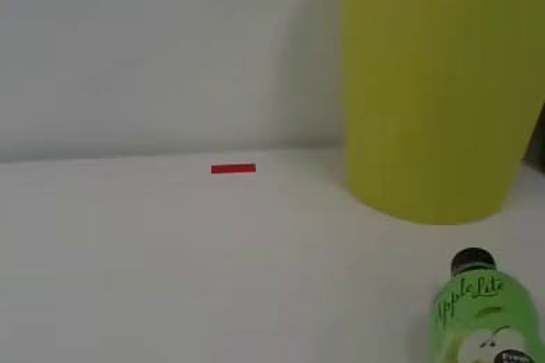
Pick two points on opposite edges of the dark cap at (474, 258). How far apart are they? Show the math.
Actual span ≈ 2.8 cm
Edge pixels: (450, 263), (492, 256)
Apparent span = √((492 − 450)² + (263 − 256)²) = 43 px
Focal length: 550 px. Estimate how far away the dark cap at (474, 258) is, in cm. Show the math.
Distance from the camera = focal length × actual span / apparent span = 550 × 2.8 / 43 = 35.8 cm
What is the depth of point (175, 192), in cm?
52.5
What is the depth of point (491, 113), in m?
0.420
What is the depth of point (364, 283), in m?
0.418
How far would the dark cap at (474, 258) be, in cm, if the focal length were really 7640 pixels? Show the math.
Distance from the camera = focal length × actual span / apparent span = 7640 × 2.8 / 43 = 497.5 cm
